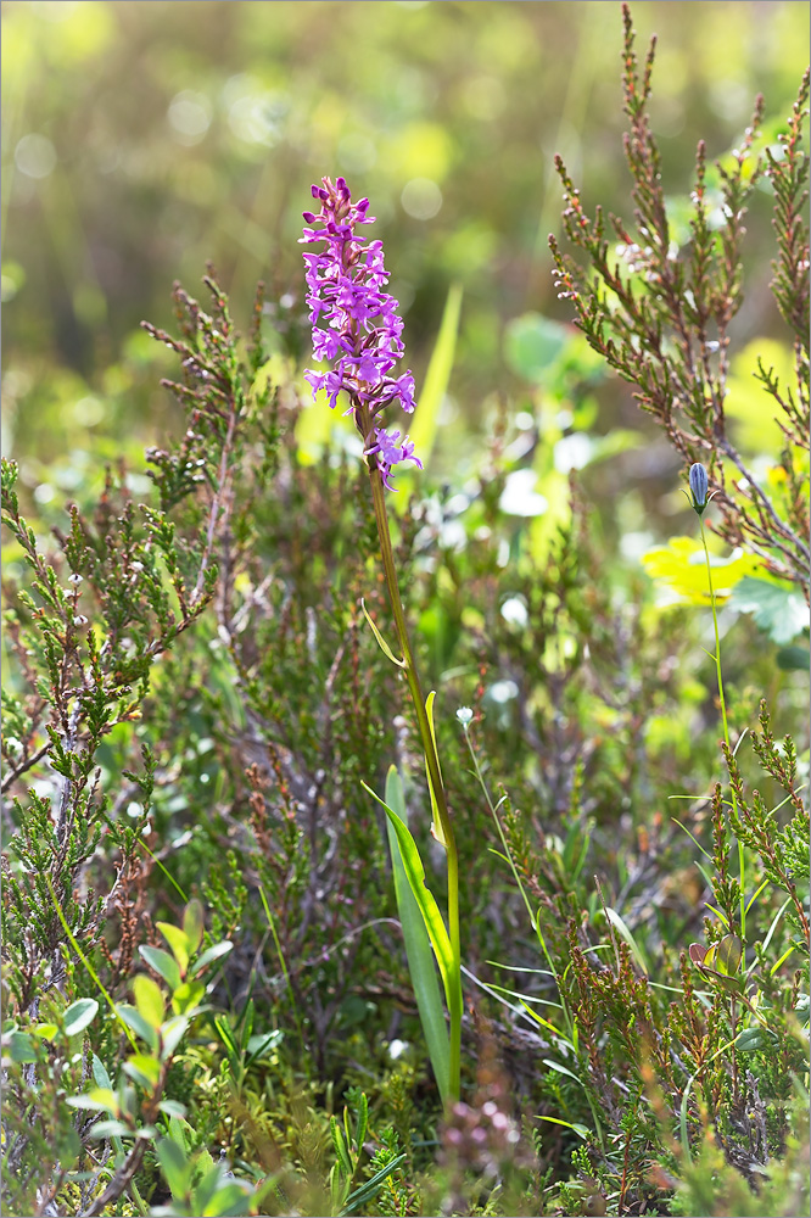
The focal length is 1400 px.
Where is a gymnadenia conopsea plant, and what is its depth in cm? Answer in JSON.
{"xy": [381, 390], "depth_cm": 47.3}
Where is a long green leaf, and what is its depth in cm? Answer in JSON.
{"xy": [418, 949], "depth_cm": 53.1}
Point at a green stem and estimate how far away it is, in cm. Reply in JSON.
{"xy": [432, 770], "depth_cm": 48.8}
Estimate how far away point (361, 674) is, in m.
0.68
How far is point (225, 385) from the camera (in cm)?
60.1
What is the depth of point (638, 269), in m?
0.63
